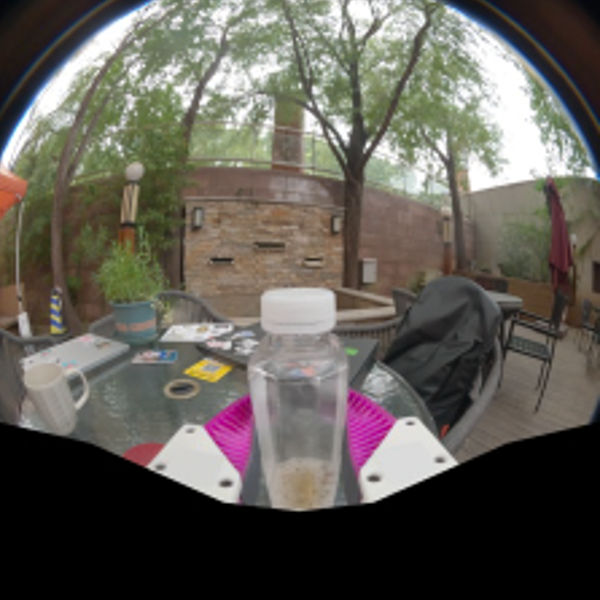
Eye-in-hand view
Q1. Give me the direct distance from the potted green plant near (130, 281) to the spot at (329, 286).
a. 0.8 m b. 1.8 m c. 3.6 m
A1. c. 3.6 m

Q2. What depth would a depth sensor at the camera report for the potted green plant near (130, 281)?
a. 0.8 m b. 0.5 m
A2. b. 0.5 m

Q3. does the spot at (332, 98) sit further than 5 m away from the lens
a. Yes b. No
A3. b. No

Q4. Please give distance of the spot at (127, 278) from the spot at (313, 232).
a. 1.9 m b. 3.5 m c. 6.6 m d. 1.0 m
A4. b. 3.5 m

Q5. Report the point-to-point distance between the spot at (141, 170) and the spot at (230, 211).
a. 2.4 m b. 0.7 m c. 1.0 m d. 1.6 m
A5. d. 1.6 m

Q6. From the spot at (450, 437), how far is the spot at (332, 98)?
a. 6.9 m b. 4.6 m
A6. b. 4.6 m

